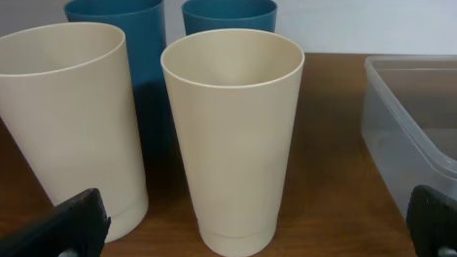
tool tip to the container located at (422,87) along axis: 11.0 inches.
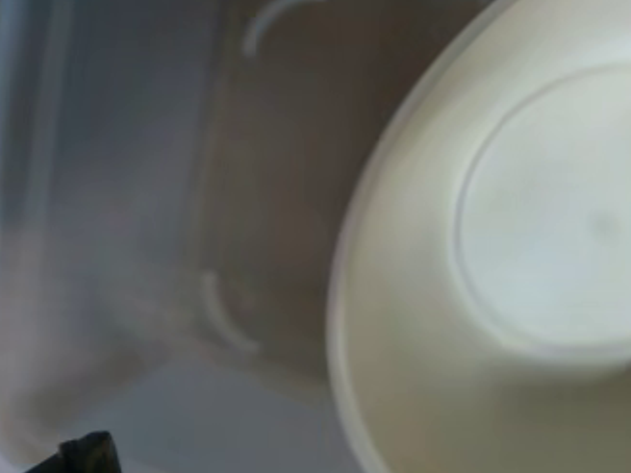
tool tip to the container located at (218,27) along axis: 7.5 inches.
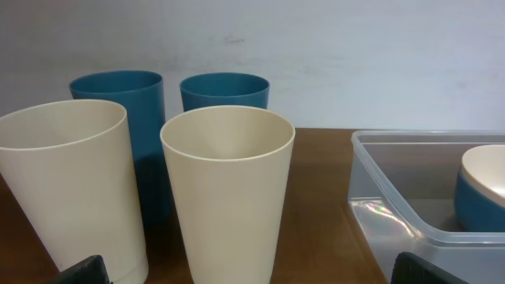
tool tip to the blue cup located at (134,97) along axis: 8.0 inches.
